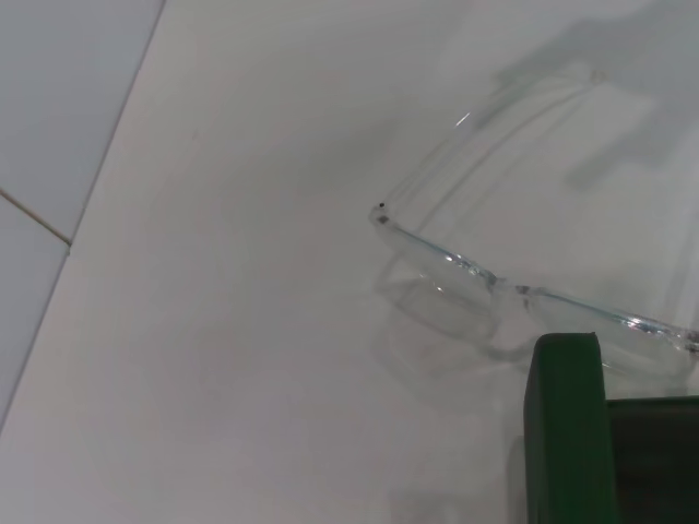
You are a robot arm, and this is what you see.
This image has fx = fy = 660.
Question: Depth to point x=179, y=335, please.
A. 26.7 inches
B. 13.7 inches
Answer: B

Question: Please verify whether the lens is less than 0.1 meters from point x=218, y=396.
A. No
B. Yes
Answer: A

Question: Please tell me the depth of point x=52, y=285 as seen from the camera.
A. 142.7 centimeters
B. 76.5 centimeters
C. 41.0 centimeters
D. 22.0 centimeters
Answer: C

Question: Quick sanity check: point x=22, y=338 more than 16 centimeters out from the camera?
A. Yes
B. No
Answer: A

